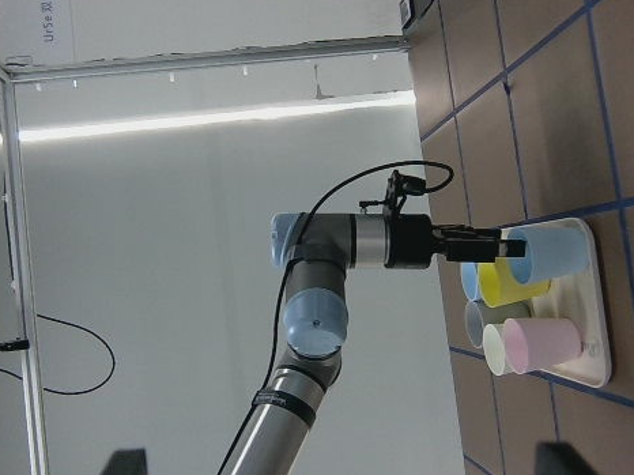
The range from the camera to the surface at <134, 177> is 259.3 cm.
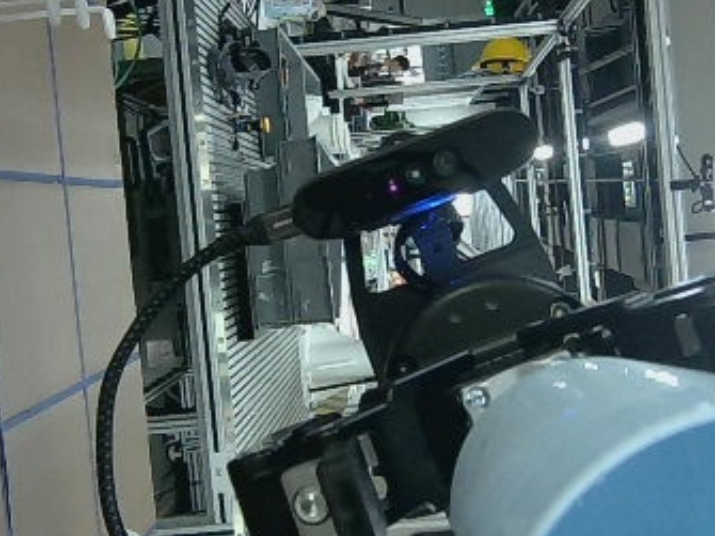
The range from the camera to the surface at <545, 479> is 13.8 cm.
